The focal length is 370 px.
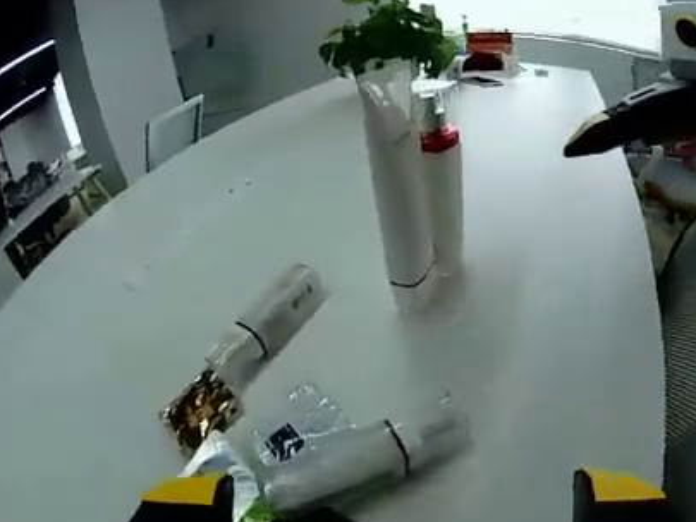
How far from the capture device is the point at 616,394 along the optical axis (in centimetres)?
18.6

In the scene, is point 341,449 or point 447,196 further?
point 447,196

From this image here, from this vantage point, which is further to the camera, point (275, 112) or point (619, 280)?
point (275, 112)

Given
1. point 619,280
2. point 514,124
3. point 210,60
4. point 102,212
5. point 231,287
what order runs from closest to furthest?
point 619,280
point 231,287
point 514,124
point 102,212
point 210,60

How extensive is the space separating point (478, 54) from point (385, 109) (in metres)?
1.511

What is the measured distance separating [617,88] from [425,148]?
7.965ft

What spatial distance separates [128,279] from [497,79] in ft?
4.086

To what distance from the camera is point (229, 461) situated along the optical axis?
21.6 centimetres

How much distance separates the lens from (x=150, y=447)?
0.783 ft

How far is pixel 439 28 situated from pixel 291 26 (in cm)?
217.9

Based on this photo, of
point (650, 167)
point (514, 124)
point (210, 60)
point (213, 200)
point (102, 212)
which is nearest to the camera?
point (213, 200)

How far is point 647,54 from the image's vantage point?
1433 mm

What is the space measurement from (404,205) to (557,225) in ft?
0.731

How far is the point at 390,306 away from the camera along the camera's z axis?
11.97 inches

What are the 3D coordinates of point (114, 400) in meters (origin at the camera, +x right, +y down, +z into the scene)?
(-0.239, 0.125, 0.287)

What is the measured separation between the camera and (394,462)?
0.171 meters

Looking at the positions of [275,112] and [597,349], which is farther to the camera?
[275,112]

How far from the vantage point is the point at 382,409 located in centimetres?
22.8

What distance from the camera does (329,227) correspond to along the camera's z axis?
1.416 feet

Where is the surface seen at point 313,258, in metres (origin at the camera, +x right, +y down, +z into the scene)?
(-0.037, -0.003, 0.386)

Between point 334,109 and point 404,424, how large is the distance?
960mm

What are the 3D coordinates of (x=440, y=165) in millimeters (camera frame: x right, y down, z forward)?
(65, -71, 254)

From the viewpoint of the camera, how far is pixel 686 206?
1055mm
